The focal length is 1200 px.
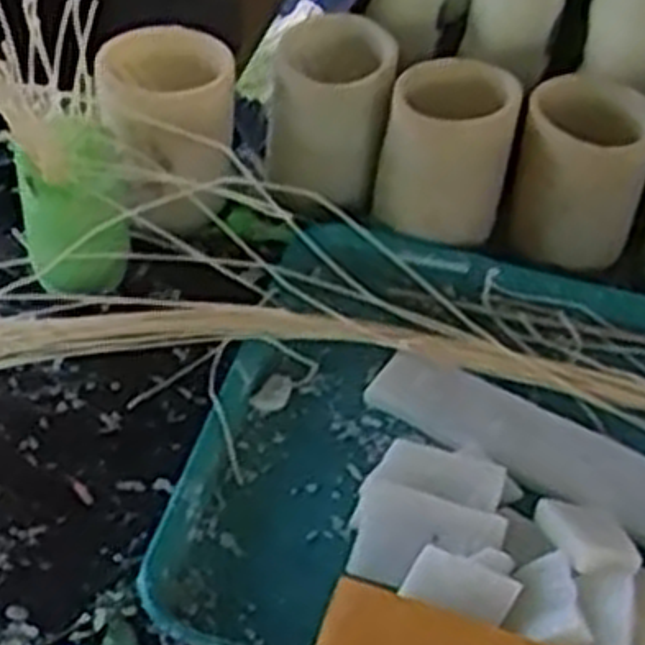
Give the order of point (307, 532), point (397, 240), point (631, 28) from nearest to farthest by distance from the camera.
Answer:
point (307, 532), point (397, 240), point (631, 28)

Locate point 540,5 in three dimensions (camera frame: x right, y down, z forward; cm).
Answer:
(17.3, -25.0, 97.4)

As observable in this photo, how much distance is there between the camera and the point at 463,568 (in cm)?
62.0

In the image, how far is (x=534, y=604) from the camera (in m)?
0.60

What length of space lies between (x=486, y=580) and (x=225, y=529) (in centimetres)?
15.5

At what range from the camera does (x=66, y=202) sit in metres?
0.77

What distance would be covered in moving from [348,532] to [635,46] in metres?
0.51

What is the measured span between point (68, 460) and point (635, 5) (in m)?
0.57

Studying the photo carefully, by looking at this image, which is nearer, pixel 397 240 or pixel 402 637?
pixel 402 637

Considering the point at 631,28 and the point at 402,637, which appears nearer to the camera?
the point at 402,637

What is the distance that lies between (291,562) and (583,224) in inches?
13.34

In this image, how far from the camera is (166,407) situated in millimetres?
762

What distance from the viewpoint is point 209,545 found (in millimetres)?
670

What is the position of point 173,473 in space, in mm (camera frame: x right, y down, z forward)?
(-91, 92, 725)

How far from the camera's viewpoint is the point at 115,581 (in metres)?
0.66

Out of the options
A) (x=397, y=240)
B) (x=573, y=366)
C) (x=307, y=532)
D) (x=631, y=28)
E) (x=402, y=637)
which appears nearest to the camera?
(x=402, y=637)

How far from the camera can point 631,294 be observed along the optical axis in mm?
820

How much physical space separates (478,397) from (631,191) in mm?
197

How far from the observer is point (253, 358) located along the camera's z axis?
2.521 ft

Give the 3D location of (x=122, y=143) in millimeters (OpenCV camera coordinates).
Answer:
(-130, -115, 784)

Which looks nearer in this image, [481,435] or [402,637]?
[402,637]

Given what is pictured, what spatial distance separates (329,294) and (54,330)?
0.18 meters

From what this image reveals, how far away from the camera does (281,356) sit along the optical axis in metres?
0.77
